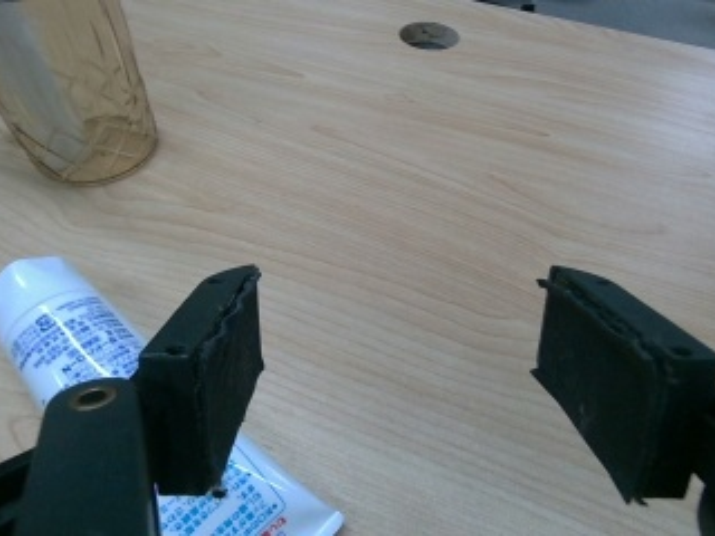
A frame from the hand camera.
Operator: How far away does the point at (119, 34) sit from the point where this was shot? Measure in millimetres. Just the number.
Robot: 244
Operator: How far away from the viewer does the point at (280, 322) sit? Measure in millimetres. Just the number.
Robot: 217
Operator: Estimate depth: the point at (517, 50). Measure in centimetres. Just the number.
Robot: 38.2
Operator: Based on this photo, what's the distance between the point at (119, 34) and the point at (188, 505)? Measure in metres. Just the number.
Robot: 0.225
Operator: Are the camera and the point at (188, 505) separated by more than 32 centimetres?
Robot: No
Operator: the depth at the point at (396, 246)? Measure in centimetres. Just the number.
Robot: 24.8
